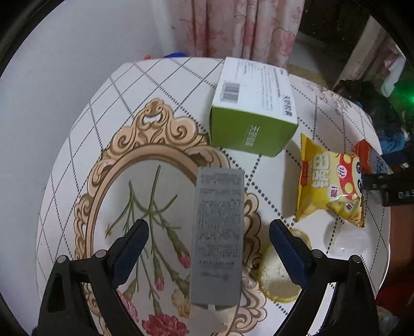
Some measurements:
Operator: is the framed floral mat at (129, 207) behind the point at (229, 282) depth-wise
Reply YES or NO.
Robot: YES.
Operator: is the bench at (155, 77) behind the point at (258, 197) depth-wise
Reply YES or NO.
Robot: YES.
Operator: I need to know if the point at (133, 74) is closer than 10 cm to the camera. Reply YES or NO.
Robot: NO.
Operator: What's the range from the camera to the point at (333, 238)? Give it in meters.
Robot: Close to 0.12 m.
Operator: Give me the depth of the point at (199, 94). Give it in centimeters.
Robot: 18 cm from the camera.
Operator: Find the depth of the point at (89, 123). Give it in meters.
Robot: Roughly 0.18 m from the viewpoint.
